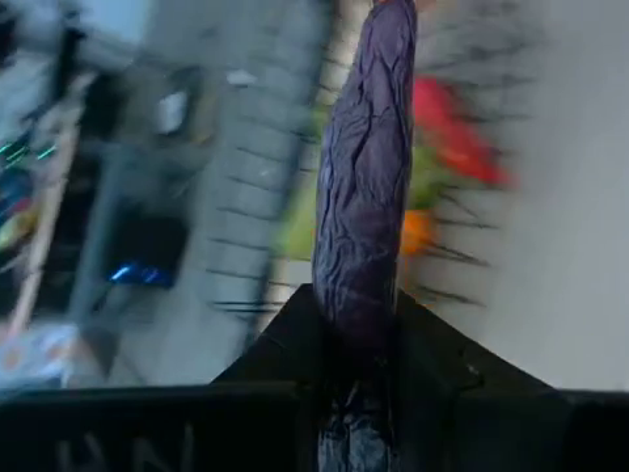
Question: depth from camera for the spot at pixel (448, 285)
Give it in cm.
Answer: 32.9

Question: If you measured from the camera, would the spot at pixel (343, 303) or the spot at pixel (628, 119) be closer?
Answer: spot at pixel (343, 303)

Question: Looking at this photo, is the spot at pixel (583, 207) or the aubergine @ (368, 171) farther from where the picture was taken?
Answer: spot at pixel (583, 207)

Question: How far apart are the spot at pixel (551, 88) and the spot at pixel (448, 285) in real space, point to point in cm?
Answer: 16.4

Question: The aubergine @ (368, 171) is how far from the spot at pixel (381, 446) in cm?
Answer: 5.3

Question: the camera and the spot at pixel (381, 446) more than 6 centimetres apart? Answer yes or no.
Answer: yes

